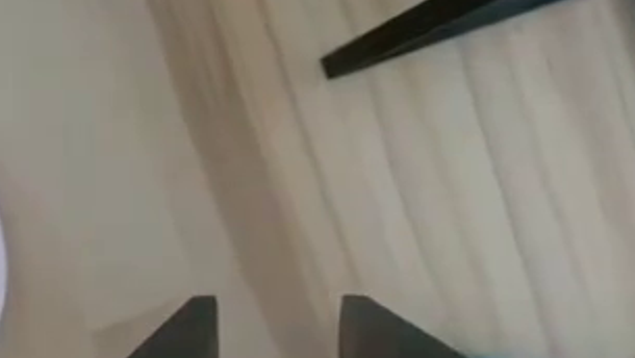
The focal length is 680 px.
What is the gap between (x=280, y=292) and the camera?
288mm

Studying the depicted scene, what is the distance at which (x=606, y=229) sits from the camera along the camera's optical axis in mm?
376

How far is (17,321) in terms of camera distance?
0.238m

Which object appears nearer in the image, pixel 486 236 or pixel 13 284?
pixel 13 284

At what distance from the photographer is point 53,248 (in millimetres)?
247

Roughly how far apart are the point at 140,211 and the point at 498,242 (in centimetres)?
17.7

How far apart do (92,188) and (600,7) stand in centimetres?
29.2

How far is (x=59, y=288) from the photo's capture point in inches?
9.70

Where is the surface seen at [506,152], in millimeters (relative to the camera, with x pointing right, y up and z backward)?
(92, 13, -352)

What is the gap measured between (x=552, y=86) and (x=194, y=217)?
0.676 ft

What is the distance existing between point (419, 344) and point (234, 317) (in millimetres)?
198

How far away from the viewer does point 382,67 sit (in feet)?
1.063

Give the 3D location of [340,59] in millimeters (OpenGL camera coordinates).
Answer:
(9, 52, -301)

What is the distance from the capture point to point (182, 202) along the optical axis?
0.894ft

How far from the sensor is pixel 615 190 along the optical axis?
38.3 cm

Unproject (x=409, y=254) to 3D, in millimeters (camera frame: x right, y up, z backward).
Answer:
(41, -35, -319)

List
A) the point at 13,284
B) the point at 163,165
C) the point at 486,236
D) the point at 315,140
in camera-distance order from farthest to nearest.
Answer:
1. the point at 486,236
2. the point at 315,140
3. the point at 163,165
4. the point at 13,284

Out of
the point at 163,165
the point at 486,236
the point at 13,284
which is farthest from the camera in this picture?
the point at 486,236

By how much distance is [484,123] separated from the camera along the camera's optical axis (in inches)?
13.67

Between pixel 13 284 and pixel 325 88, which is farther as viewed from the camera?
pixel 325 88

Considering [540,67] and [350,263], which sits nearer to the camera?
[350,263]

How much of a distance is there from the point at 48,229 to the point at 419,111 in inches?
7.04

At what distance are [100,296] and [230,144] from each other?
0.271ft
